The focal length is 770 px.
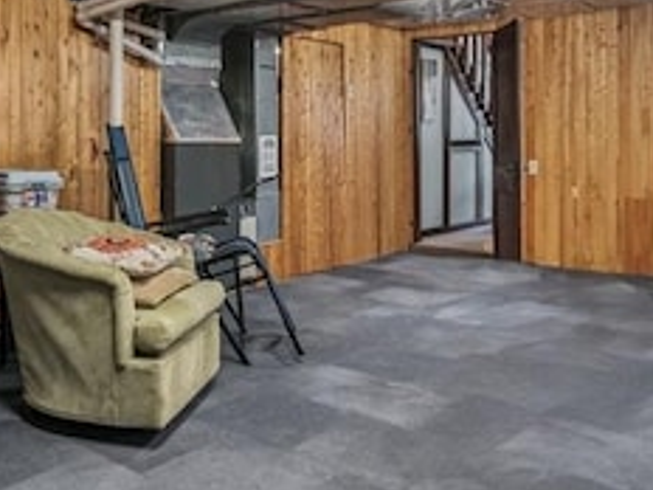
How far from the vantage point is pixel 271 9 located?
5002 mm

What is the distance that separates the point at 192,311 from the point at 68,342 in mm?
532

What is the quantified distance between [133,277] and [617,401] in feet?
7.42

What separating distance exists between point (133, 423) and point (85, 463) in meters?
0.24

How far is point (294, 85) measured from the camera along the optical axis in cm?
648

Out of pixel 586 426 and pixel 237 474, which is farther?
pixel 586 426

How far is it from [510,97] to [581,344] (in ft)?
11.2

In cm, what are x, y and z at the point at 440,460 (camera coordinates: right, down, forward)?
(39, 78, 307)

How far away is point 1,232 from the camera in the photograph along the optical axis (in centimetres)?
316

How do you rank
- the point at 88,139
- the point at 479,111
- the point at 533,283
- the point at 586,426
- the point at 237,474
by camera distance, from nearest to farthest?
the point at 237,474 < the point at 586,426 < the point at 88,139 < the point at 533,283 < the point at 479,111

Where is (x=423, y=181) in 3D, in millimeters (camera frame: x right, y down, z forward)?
(1019, -749, 8834)

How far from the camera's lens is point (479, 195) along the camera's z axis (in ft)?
34.2

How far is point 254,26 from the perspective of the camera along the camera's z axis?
18.8ft

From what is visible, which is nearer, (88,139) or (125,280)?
(125,280)

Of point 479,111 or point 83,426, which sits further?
point 479,111

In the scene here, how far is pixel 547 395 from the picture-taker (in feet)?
12.7

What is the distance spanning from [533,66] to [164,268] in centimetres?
511

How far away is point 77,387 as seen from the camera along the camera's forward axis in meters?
3.06

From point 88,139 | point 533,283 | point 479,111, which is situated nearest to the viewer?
point 88,139

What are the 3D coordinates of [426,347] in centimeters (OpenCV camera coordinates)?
(53, 56, 462)

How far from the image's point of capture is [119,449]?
299 cm

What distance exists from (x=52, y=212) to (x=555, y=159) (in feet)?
16.9

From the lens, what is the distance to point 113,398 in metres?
3.00
